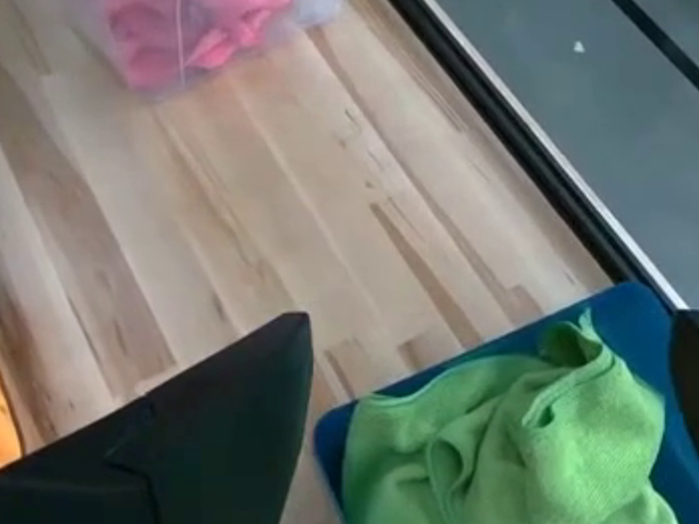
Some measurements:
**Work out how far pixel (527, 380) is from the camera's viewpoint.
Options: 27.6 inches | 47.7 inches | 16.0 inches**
16.0 inches

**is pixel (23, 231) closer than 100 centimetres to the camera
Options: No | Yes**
Yes

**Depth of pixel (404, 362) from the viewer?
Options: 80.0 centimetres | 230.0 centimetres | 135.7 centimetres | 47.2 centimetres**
47.2 centimetres

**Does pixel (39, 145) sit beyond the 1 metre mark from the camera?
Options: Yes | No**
No

